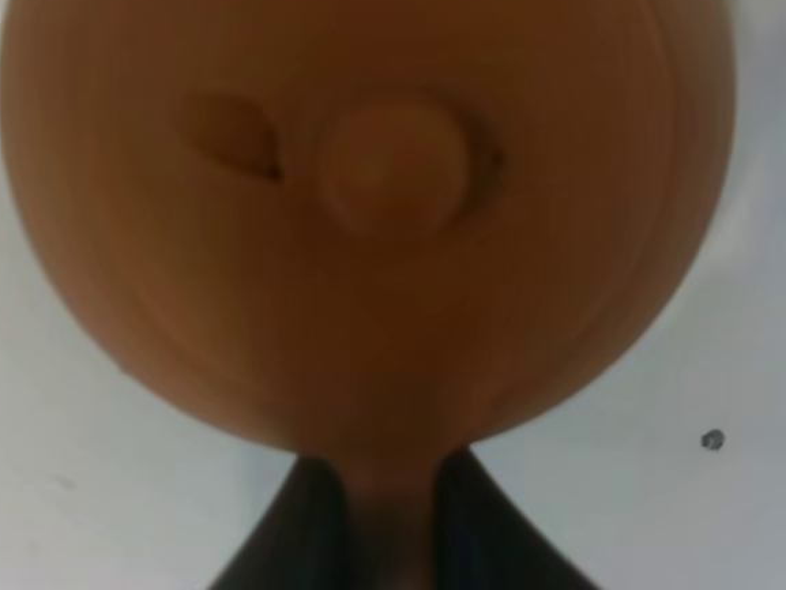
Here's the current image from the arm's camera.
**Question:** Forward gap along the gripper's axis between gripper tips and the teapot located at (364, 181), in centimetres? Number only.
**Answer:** 3.2

